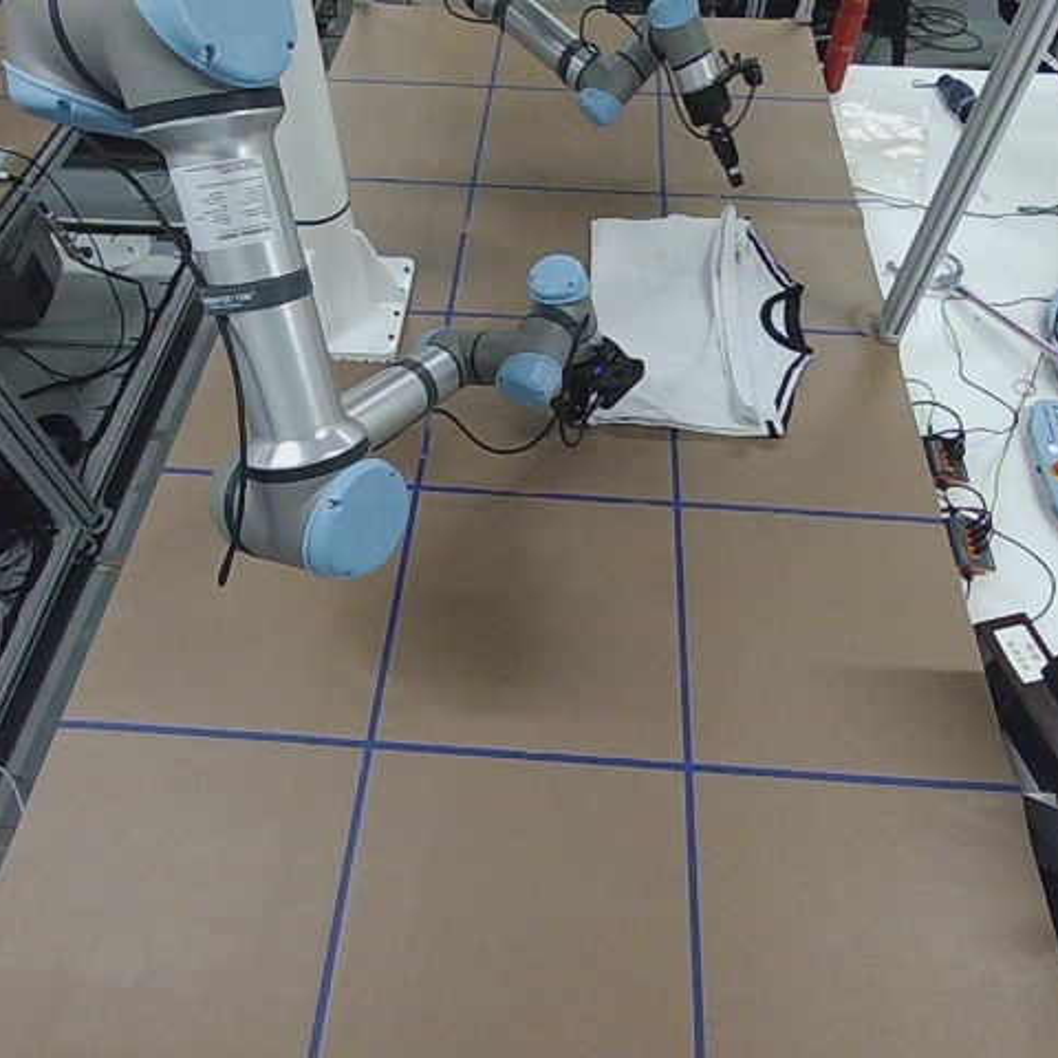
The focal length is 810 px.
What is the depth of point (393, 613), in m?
1.132
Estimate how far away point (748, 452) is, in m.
1.302
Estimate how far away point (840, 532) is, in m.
1.218
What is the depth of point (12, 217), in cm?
175.9
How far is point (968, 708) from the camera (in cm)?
105.5
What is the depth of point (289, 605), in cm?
114.3
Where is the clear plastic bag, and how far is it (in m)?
(893, 150), 1.969 m
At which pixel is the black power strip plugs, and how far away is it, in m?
(970, 536), 1.289 m
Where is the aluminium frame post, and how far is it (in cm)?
(1032, 38), 101.2 cm
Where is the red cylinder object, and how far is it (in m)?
(845, 36), 2.016 m
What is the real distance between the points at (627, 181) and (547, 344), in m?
0.879
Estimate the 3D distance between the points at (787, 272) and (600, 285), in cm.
37.1
